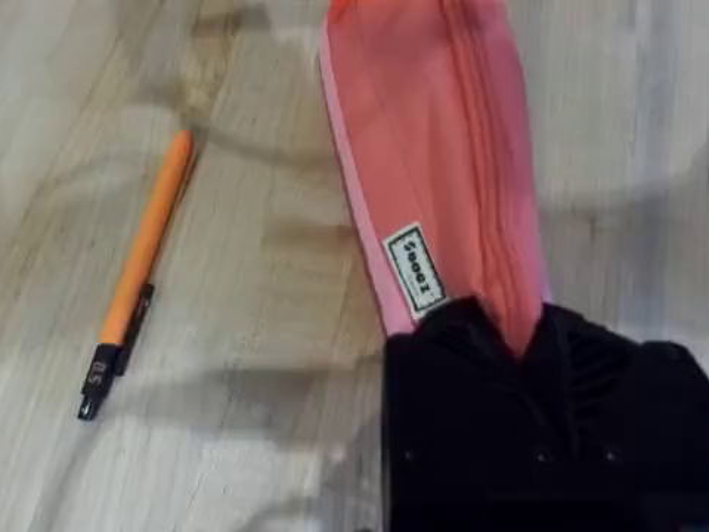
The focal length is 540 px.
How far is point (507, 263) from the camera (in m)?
0.183
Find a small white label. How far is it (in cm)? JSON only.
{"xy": [406, 246], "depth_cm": 21.8}
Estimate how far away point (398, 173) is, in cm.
21.6
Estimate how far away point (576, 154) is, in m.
0.297
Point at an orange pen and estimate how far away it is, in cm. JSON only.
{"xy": [130, 303], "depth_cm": 24.5}
